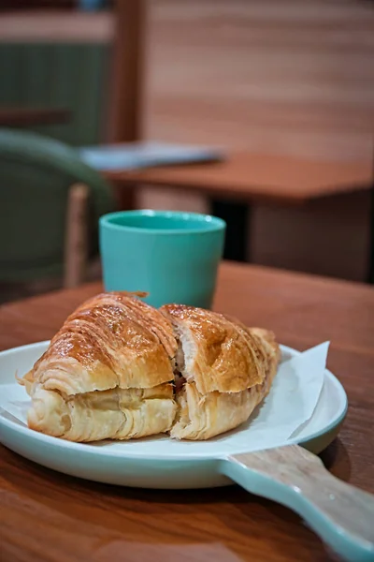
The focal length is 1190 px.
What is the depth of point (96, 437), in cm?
58.6
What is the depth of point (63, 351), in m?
0.59
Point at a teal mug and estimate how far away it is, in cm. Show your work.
Position in the image: (163, 255)
Opposite edges: (100, 244), (218, 263)
Apparent size = √((218 − 100)² + (263 − 244)²) = 120 px
True size ≈ 7.9 cm
Distance = focal length × true size / apparent size = 1190 × 7.9 / 120 = 78.3 cm
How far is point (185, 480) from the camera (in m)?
0.56
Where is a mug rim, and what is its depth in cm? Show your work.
Position in the image: (181, 214)
Opposite edges: (99, 219), (225, 224)
Apparent size = √((225 − 99)² + (224 − 219)²) = 126 px
True size ≈ 8.7 cm
Distance = focal length × true size / apparent size = 1190 × 8.7 / 126 = 82.2 cm
